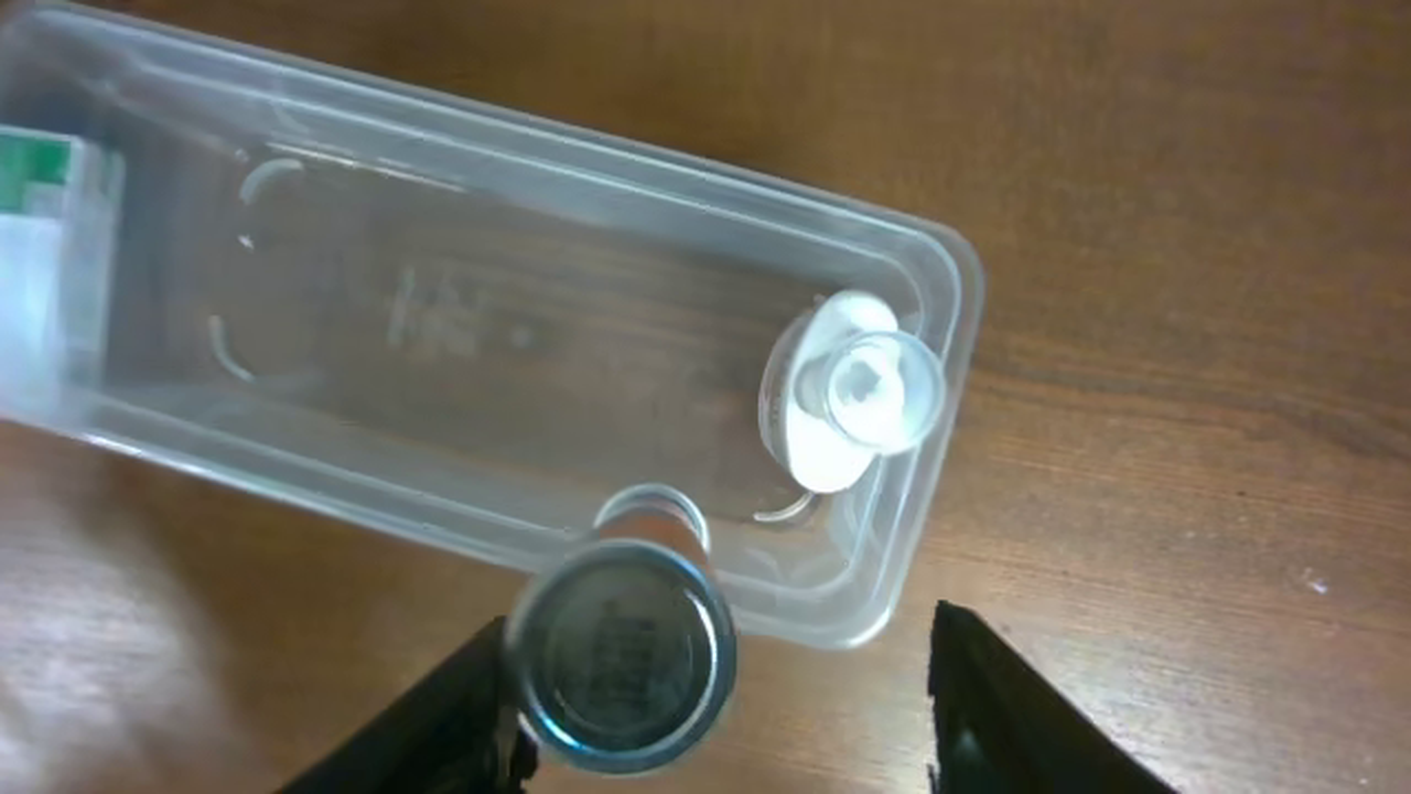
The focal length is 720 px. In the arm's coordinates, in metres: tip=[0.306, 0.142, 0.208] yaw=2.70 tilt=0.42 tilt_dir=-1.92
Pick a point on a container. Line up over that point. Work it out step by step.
Container: pixel (448, 298)
Going straight down, the gripper lands at: (698, 657)
Gap right in the picture ≈ -0.123 m
Gap up in the picture ≈ 0.075 m
Picture right, in the arm's axes = (cos(yaw), sin(yaw)) = (cos(2.70), sin(2.70)) = (-0.904, 0.427)
Picture up, in the arm's axes = (-sin(yaw), cos(yaw)) = (-0.427, -0.904)
Move = gap right · picture right + gap up · picture up = -0.123 · (-0.904, 0.427) + 0.075 · (-0.427, -0.904) = (0.079, -0.120) m
New position = tip + move = (0.306, 0.142) + (0.079, -0.120) = (0.385, 0.022) m
Distance to move = √(0.079² + (-0.120)²) = 0.144 m
Lined up before moving (within 0.02 m)? 0.144 ≥ 0.02, so no
